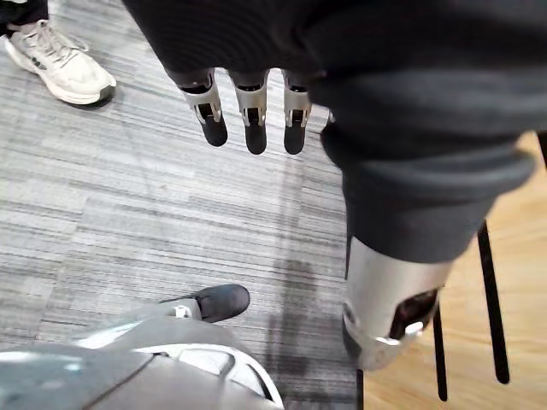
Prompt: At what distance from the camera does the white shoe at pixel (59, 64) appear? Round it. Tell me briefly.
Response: Around 0.56 m.

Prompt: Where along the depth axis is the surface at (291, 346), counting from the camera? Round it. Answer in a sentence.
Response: I'd say 0.60 m.

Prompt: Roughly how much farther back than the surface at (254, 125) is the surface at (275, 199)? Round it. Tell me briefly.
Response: Roughly 0.51 m.

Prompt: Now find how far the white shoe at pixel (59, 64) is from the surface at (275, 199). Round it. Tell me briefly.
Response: 0.56 m or so.

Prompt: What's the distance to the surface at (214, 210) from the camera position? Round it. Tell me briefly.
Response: Close to 0.63 m.

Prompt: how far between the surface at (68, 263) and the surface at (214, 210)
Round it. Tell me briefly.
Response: Around 0.30 m, point to point.

